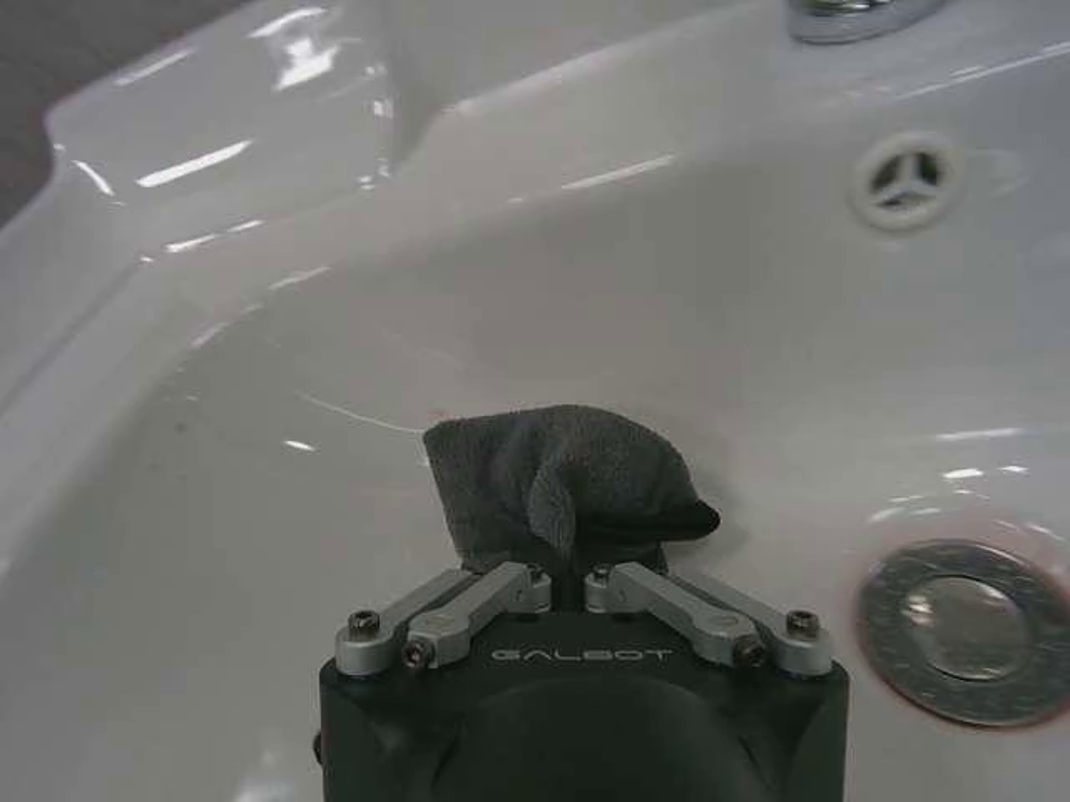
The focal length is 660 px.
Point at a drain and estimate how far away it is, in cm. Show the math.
Pixel: (908, 179)
Endpoints: (906, 134), (906, 229)
Apparent size = 229 - 134 = 95 px
Real size: about 2.7 cm
Distance from the camera = focal length * real size / apparent size = 660 * 2.7 / 95 = 18.8 cm
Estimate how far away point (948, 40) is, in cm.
17.9
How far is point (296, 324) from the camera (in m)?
0.276
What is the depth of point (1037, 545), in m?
0.207
